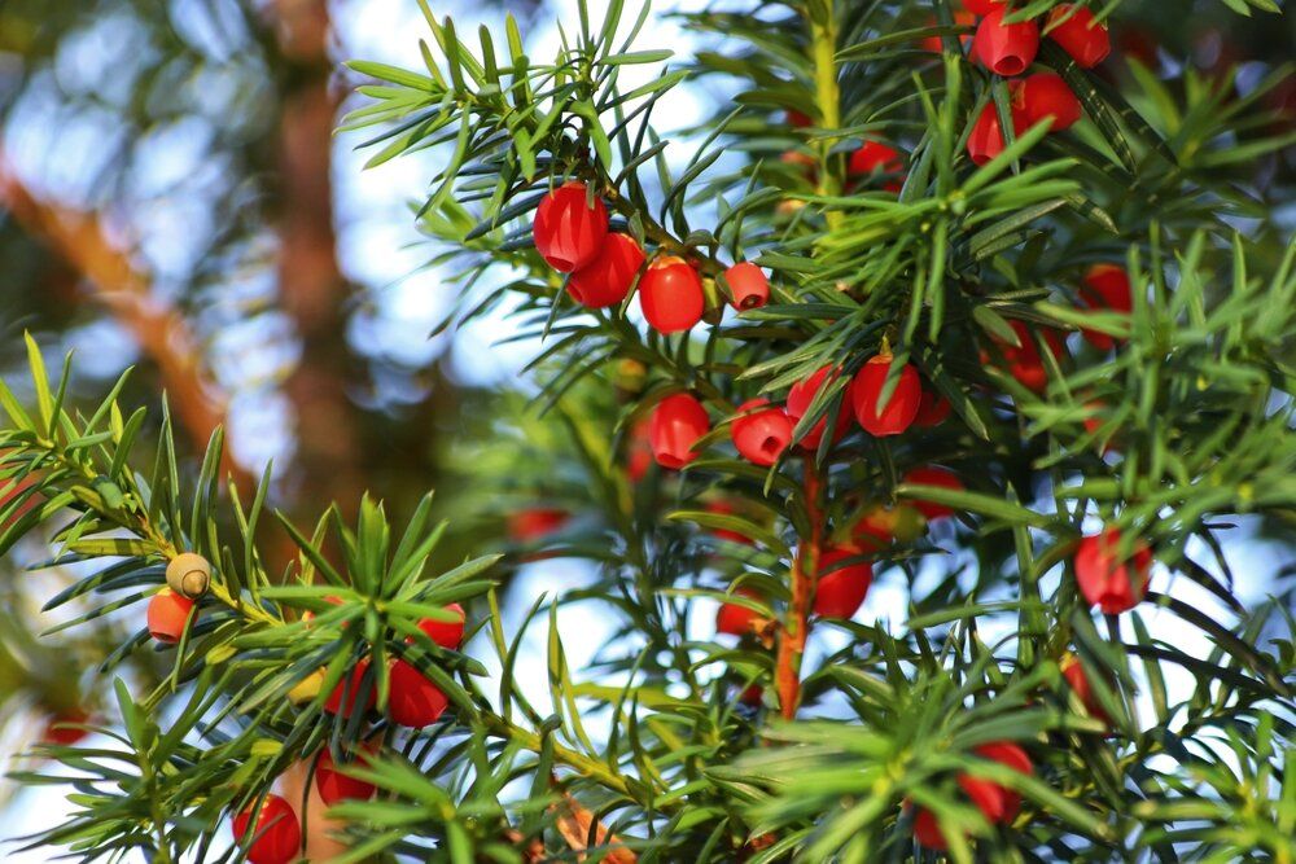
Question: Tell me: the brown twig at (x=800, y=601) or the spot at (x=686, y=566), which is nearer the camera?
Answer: The brown twig at (x=800, y=601).

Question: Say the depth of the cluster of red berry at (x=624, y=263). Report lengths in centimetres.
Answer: 23.4 cm.

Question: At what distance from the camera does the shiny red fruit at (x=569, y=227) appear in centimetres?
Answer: 22.5 cm.

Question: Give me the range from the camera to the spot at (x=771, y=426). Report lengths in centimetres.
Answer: 23.6 cm.

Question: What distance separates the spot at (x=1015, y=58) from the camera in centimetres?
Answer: 22.3 cm.

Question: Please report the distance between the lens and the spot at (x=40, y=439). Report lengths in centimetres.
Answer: 22.9 cm.

